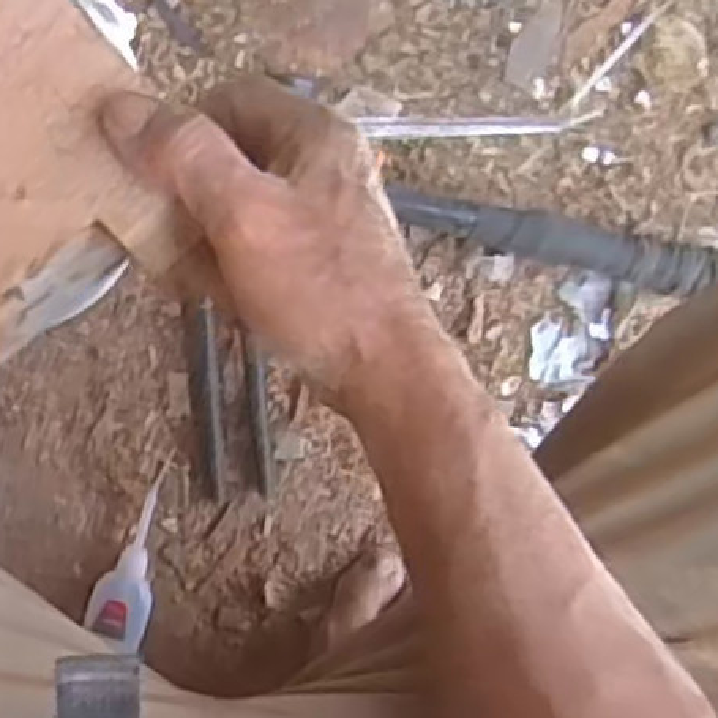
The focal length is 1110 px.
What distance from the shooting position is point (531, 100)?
68.7 cm

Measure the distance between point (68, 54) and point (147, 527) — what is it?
32.0 centimetres

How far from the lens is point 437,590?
34.8 cm

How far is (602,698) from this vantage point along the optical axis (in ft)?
1.033

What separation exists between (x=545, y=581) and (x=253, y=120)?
0.196 m

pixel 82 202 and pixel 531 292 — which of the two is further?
pixel 531 292

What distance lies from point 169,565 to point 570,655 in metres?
0.371

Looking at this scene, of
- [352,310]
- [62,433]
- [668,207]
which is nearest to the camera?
[352,310]

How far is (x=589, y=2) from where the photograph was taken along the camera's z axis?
680mm

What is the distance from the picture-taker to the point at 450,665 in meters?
0.341

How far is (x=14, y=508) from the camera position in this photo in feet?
2.052

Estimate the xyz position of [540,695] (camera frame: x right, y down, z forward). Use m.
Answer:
(0.051, 0.096, 0.318)

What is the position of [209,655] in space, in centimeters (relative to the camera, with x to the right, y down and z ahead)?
(-9.0, 17.8, 65.0)

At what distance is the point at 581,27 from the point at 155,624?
0.431 m

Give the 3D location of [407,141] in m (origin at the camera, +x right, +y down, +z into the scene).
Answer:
(0.027, -0.126, 0.664)

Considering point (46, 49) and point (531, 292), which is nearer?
point (46, 49)

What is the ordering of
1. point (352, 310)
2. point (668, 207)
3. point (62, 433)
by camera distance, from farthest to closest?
point (668, 207), point (62, 433), point (352, 310)

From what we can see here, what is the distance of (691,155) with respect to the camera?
699mm

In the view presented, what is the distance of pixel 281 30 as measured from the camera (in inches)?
25.56

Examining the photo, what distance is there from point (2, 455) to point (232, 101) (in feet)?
0.986

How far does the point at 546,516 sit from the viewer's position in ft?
1.138

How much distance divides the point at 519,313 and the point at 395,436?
0.345 metres

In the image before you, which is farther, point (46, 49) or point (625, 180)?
point (625, 180)
